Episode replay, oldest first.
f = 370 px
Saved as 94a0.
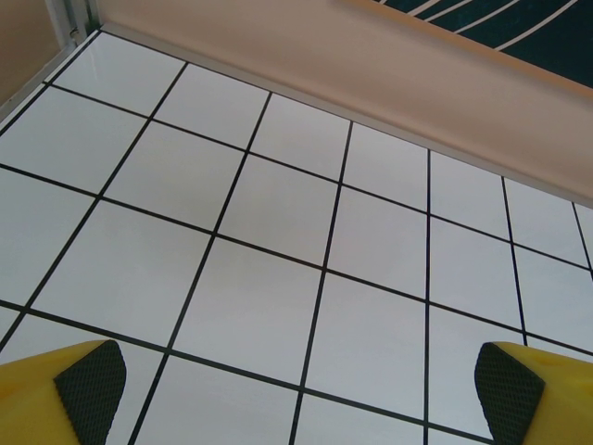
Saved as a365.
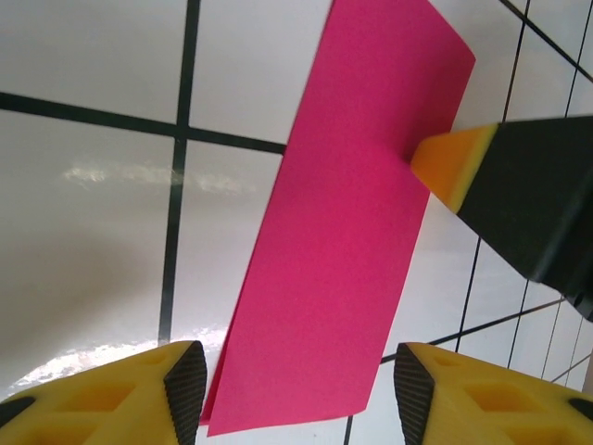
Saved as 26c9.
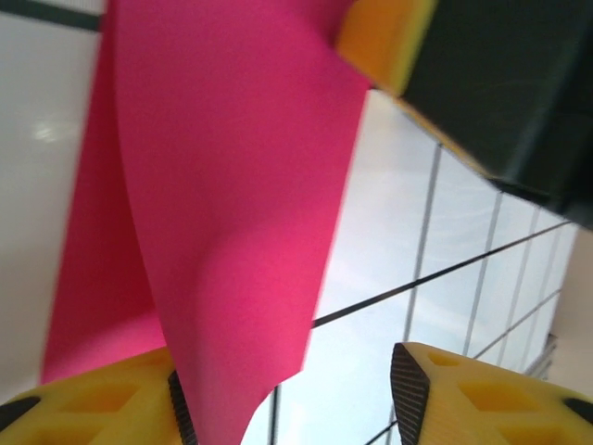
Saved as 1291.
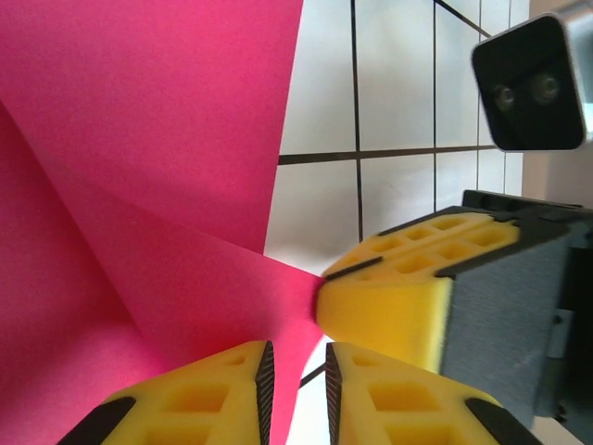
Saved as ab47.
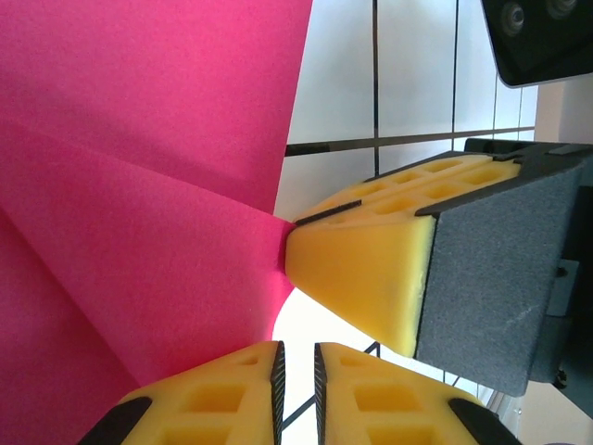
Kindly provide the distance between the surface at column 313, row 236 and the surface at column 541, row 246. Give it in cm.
Roughly 5.2 centimetres.
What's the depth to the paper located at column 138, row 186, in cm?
Roughly 7.3 centimetres.
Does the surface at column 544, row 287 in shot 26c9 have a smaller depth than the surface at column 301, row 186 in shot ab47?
No.
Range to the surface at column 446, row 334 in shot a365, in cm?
Roughly 23.3 centimetres.
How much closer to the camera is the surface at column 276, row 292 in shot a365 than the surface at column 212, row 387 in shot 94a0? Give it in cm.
11.0 centimetres.
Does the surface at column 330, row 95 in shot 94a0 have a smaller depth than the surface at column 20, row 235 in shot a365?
No.
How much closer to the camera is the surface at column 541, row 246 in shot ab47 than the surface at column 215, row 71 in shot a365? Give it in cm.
2.9 centimetres.
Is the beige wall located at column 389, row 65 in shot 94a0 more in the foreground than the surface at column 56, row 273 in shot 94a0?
No.
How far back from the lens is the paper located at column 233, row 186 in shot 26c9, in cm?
Roughly 11.3 centimetres.
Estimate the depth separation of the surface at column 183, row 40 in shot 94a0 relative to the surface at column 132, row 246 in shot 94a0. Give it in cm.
Roughly 14.0 centimetres.
